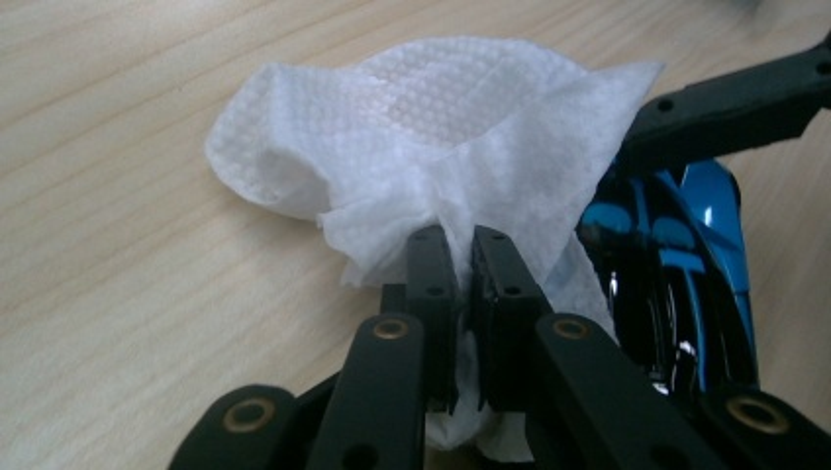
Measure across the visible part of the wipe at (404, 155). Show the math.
True size ≈ 8.4 cm
Edges: (218, 121), (592, 190)
Size in pixels = √((592 − 218)² + (190 − 121)²) = 380 px
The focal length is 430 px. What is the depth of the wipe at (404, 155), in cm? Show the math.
Depth = focal length × true size / size in pixels = 430 × 8.4 / 380 = 9.5 cm
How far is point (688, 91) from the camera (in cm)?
9.2
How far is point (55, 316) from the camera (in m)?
0.092
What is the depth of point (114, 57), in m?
0.115
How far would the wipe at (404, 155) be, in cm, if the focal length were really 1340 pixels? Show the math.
Depth = focal length × true size / size in pixels = 1340 × 8.4 / 380 = 29.6 cm
